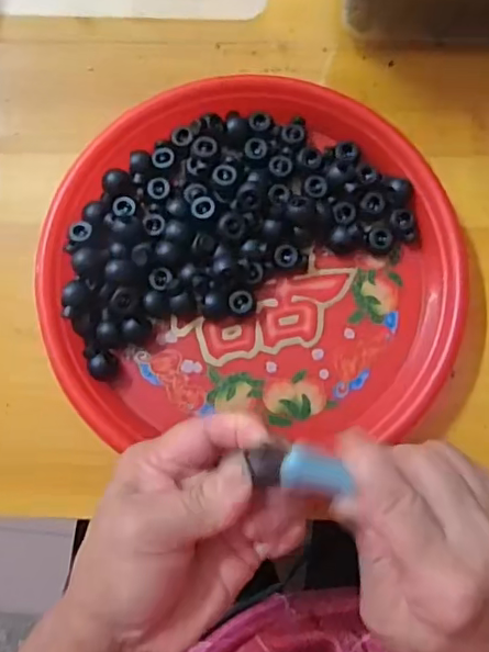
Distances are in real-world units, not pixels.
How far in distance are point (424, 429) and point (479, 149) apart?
0.593 ft

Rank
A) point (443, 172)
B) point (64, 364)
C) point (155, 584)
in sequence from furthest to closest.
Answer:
point (443, 172) → point (64, 364) → point (155, 584)

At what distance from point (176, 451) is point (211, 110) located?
8.41 inches

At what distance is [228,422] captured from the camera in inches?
10.93

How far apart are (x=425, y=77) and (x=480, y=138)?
2.14 inches

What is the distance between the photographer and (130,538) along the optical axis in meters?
0.25

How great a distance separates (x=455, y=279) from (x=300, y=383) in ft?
0.35

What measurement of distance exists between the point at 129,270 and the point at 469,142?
231 mm

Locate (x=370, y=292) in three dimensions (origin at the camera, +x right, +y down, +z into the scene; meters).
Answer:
(0.077, -0.021, 0.376)

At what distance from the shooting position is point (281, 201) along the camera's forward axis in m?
0.37

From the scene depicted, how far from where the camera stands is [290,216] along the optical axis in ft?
1.18

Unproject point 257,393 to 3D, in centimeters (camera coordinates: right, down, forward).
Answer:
(0.8, 3.8, 36.7)

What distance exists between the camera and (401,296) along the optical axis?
0.38 m

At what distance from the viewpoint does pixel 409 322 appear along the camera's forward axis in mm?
373

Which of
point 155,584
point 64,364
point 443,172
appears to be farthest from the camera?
point 443,172

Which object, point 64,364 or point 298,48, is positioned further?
point 298,48

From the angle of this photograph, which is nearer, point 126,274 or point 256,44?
point 126,274

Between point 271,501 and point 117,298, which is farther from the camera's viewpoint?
point 117,298

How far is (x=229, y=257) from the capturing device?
0.36 m

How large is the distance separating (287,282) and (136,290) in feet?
0.29

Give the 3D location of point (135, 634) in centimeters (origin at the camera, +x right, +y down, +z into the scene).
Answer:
(-4.4, 12.6, 26.5)

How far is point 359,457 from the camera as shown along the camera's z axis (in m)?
0.27

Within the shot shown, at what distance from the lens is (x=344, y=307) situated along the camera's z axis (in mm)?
374
